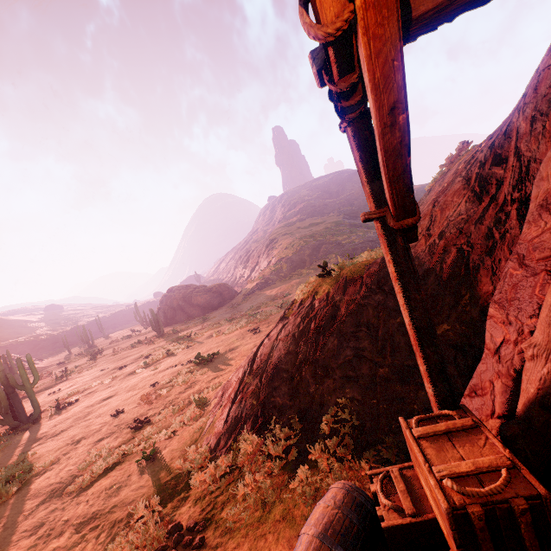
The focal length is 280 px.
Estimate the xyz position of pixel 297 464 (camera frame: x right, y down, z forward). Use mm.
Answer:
(370, 3136, 4572)

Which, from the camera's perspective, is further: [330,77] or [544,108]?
[544,108]

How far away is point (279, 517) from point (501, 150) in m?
6.86

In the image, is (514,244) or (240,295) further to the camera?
(240,295)

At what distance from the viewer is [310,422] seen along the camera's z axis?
4882 millimetres

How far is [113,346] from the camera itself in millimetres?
33598

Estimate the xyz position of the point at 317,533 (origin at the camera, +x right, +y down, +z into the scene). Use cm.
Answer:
(41, 258, 277)

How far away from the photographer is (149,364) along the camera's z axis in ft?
56.2

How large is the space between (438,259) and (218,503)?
5603 mm

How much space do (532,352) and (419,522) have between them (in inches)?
72.6

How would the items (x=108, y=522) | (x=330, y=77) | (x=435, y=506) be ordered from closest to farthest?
(x=330, y=77), (x=435, y=506), (x=108, y=522)

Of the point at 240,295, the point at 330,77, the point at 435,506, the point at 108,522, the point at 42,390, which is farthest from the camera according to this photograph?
the point at 240,295

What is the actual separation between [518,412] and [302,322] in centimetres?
406

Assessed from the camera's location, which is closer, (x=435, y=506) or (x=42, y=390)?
(x=435, y=506)

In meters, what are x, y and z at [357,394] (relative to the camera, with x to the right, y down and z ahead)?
(1.35, 1.97, 4.56)

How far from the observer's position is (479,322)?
160 inches

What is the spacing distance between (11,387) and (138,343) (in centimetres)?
1529

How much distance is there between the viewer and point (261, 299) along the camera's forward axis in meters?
30.8

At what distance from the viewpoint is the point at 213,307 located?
1459 inches

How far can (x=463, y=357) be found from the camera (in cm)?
403

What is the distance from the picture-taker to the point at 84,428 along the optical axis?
32.6ft

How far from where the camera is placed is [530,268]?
283 cm

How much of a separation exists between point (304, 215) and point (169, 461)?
2482 inches
